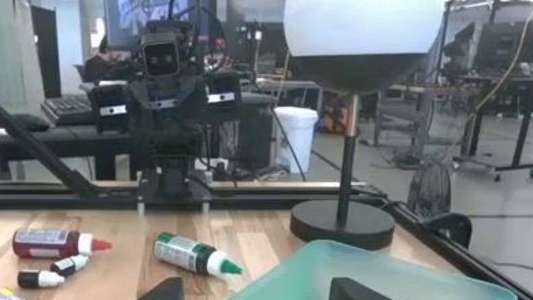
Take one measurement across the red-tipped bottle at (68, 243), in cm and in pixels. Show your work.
Physical size ≈ 11.8 cm
Edge pixels: (13, 243), (110, 243)
Apparent size = 110 - 13 = 97 px
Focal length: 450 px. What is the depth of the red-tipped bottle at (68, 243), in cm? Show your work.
Distance = focal length × physical size / apparent size = 450 × 11.8 / 97 = 54.7 cm
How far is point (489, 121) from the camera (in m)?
4.58
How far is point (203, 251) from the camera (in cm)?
52.5
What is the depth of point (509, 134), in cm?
457.6
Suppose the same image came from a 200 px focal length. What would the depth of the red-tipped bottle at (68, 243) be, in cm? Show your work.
Distance = focal length × physical size / apparent size = 200 × 11.8 / 97 = 24.3 cm
